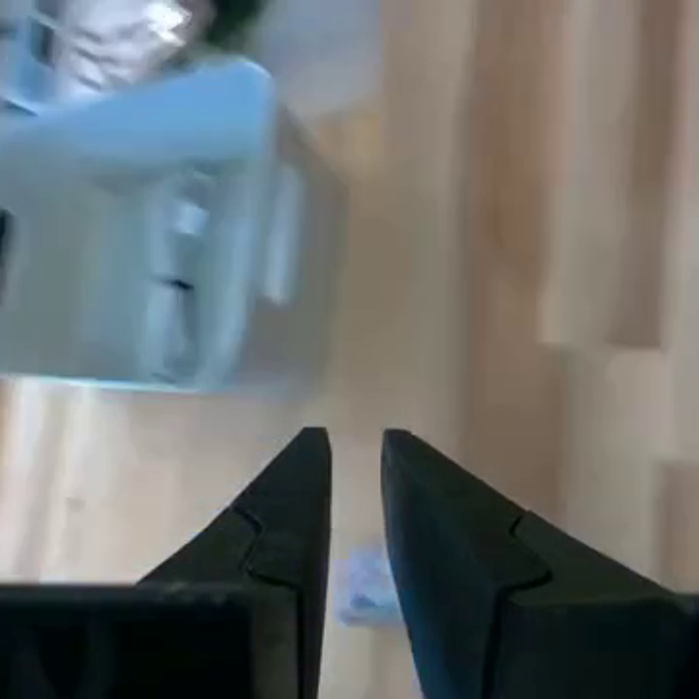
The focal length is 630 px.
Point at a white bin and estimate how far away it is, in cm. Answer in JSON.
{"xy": [146, 274], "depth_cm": 37.2}
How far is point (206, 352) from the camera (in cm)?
33.7
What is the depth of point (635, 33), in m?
0.263
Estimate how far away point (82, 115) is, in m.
0.321
